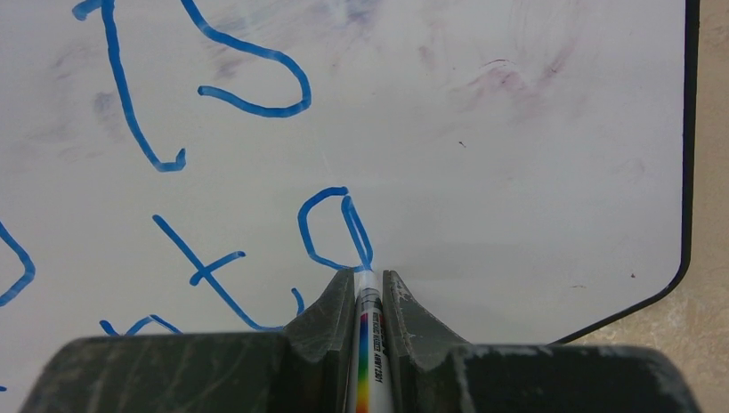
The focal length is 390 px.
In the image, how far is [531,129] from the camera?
6.53 inches

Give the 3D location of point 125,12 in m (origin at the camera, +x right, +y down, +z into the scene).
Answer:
(-0.077, -0.062, 0.126)

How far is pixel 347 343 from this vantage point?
0.293 feet

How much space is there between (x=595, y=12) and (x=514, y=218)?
9.1 cm

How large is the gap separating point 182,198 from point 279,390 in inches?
5.32

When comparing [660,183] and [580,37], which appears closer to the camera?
[580,37]

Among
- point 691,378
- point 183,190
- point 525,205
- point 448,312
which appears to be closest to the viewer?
point 183,190

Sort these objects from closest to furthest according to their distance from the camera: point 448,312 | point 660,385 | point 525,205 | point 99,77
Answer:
point 660,385 → point 99,77 → point 525,205 → point 448,312

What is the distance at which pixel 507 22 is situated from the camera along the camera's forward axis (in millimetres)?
145

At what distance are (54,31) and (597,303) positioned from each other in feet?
0.919

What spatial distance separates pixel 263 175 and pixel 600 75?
14.6 cm

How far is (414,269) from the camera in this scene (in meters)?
0.188

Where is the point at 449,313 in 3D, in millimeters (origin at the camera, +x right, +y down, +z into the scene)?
(46, 57, 204)

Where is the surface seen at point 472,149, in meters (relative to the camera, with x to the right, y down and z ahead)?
(0.046, -0.024, 0.166)

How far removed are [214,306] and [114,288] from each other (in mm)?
41

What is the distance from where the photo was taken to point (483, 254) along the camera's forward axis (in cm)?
19.1

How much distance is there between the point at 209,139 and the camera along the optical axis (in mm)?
148

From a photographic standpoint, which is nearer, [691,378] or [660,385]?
[660,385]

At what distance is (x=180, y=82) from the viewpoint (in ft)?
0.452

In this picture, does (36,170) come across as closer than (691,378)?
Yes

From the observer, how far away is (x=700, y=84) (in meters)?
0.280

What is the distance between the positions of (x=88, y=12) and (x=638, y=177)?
236 millimetres

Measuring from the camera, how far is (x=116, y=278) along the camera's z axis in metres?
0.166
